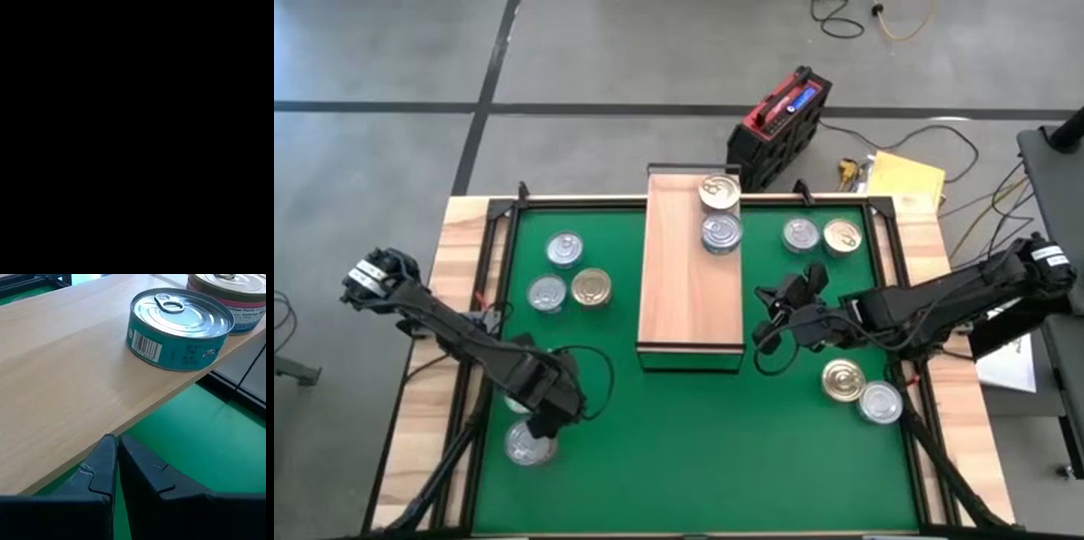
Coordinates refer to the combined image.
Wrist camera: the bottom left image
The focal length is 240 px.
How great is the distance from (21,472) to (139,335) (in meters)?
0.135

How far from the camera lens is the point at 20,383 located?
0.559 feet

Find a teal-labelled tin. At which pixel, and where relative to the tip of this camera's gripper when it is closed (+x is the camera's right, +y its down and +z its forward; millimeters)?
(181, 328), offset (42, -77, 81)

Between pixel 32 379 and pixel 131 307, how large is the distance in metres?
0.099

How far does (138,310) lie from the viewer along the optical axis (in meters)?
0.202

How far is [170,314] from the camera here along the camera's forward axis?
0.206m

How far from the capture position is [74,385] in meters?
0.177

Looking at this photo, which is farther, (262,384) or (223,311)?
(262,384)

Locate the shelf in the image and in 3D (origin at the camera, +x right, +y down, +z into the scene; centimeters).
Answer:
(12,384), at (-8.9, -1.6, 16.7)

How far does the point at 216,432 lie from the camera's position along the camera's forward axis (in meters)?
0.363

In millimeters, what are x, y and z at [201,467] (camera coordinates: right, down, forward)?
(85, 76, 319)

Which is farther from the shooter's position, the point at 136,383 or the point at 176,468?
the point at 176,468

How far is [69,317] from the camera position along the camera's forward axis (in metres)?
0.239

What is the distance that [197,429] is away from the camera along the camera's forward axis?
361 mm

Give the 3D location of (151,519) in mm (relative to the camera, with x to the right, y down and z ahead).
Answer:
(5, 31, 67)

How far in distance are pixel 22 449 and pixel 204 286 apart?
0.694ft

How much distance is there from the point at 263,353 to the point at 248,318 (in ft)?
6.906

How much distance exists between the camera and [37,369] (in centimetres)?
18.2

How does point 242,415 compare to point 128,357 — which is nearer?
point 128,357
